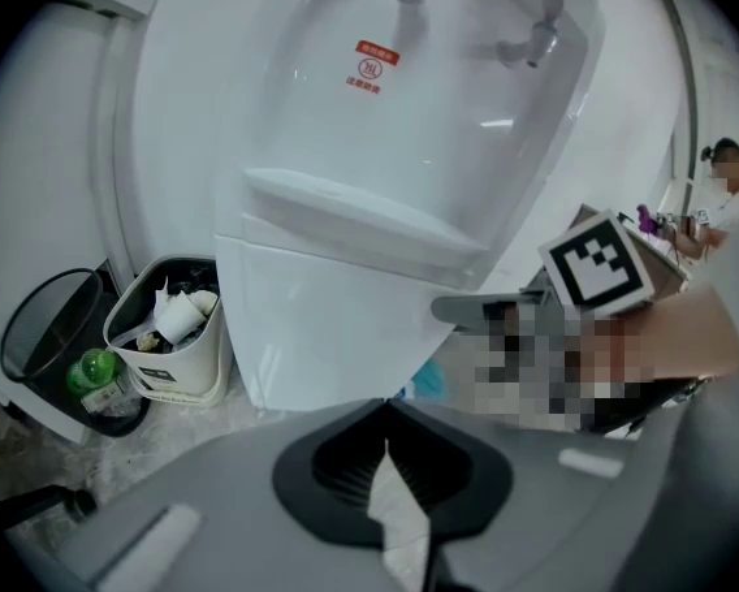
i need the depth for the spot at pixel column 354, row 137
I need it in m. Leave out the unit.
0.136
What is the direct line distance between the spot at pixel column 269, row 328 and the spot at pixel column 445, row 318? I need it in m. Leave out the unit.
0.196
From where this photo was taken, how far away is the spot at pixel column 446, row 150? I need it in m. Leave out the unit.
0.148
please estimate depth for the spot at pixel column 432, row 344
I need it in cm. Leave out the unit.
27.9
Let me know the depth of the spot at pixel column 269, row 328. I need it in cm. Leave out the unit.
21.1
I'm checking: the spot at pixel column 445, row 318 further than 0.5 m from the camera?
No
